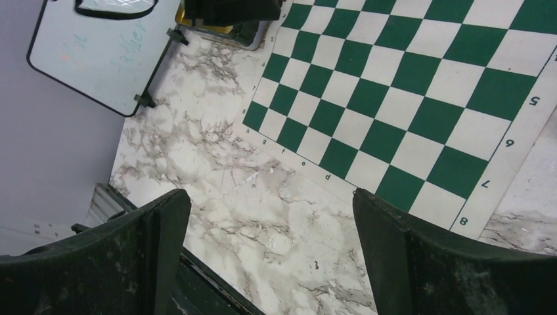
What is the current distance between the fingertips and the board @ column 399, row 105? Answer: ~8.1 in
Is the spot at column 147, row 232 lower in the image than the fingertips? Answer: yes
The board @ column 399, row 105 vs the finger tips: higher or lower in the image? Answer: higher
